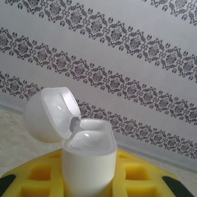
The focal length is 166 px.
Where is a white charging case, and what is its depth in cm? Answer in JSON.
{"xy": [90, 163], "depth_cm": 5.7}
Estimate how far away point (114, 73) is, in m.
0.512
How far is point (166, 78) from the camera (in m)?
0.512
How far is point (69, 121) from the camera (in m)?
0.084
